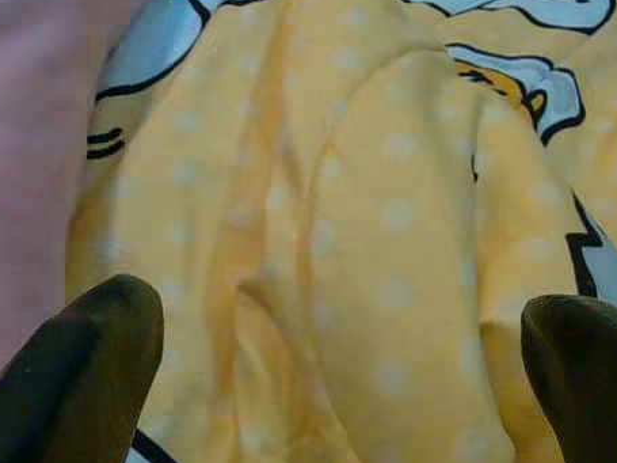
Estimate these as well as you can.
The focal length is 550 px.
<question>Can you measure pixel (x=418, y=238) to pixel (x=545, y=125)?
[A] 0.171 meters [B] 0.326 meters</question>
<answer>A</answer>
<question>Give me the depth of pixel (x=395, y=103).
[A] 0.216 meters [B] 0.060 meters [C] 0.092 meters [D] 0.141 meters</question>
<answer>A</answer>
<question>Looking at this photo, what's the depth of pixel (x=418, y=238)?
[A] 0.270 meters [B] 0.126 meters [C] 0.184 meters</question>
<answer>C</answer>
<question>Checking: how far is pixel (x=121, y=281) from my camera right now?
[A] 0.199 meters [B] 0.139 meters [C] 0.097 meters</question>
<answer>C</answer>
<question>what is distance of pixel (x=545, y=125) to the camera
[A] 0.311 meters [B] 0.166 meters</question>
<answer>A</answer>
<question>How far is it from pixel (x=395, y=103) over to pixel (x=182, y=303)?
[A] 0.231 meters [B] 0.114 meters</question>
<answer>B</answer>
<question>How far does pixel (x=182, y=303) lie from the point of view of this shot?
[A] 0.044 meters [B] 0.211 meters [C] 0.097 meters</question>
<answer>B</answer>
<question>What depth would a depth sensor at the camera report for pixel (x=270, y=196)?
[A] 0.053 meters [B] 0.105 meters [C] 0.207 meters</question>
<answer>C</answer>
